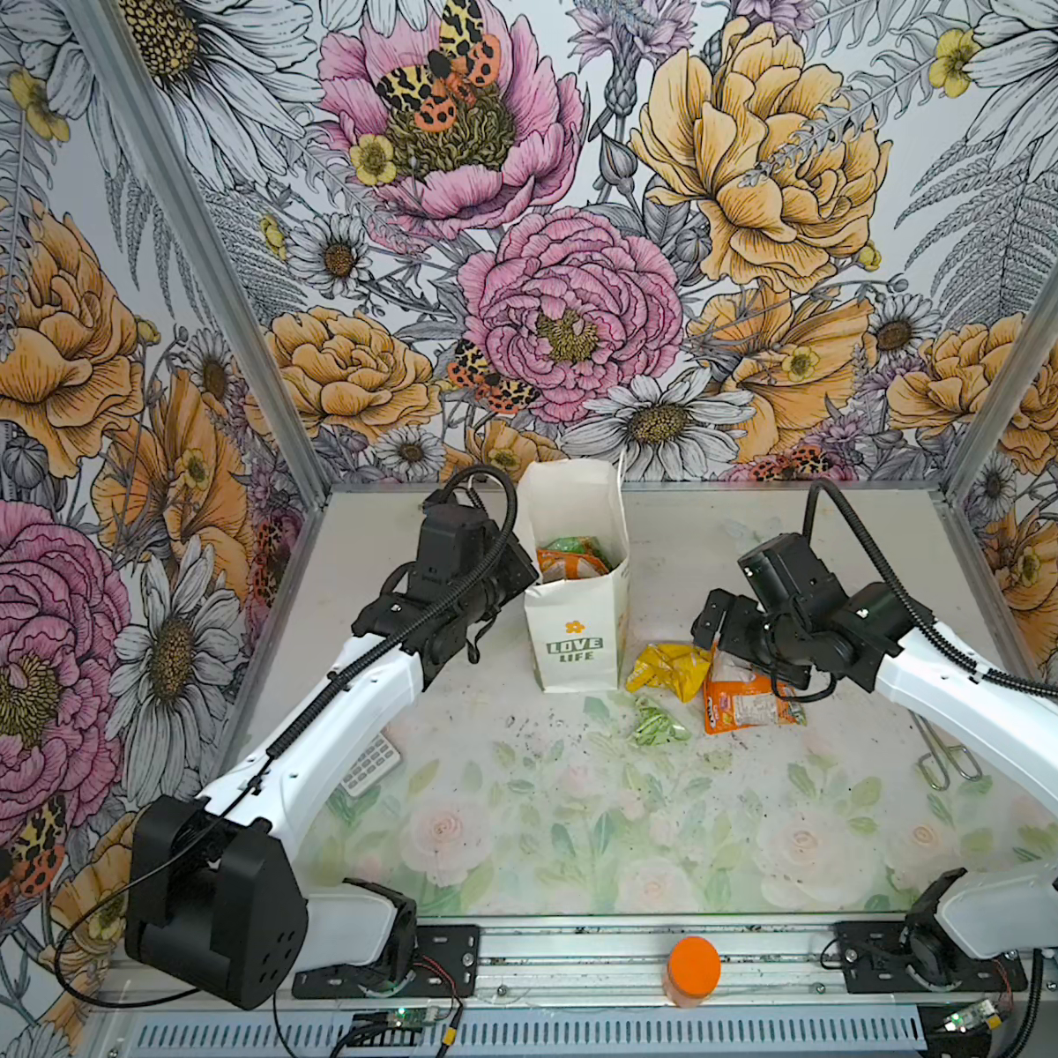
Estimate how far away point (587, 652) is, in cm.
89.4
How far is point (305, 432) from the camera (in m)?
1.181
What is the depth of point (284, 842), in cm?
43.4
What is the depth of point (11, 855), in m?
0.634
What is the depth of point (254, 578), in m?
1.074
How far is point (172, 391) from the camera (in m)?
0.866
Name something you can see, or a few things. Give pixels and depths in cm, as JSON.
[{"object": "green snack packet", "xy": [586, 545], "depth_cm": 98.3}, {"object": "white calculator", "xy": [381, 756], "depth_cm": 89.6}, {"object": "small green candy wrapper", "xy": [654, 726], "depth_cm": 89.5}, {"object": "left black cable", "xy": [513, 529], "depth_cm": 62.5}]
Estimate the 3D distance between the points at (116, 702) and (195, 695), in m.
0.147
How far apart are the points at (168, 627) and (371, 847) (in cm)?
38.4
